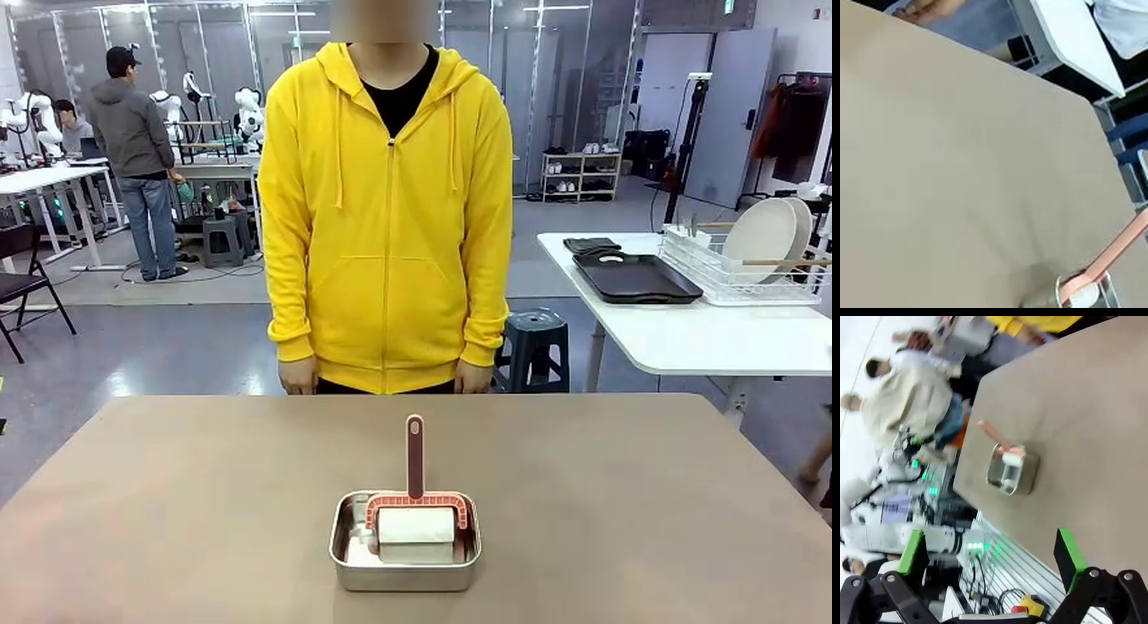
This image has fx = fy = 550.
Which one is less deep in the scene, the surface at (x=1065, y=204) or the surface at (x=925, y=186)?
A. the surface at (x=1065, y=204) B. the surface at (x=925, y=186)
B

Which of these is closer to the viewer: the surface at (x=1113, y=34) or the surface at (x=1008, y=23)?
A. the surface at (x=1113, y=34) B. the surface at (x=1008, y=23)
A

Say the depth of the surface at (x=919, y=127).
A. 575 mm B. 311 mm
A

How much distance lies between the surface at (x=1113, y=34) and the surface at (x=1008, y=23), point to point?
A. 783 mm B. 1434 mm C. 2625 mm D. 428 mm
B

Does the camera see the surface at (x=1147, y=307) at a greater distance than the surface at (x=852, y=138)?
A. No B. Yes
B

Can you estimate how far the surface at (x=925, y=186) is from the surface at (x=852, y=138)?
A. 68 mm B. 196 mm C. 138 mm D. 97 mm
D

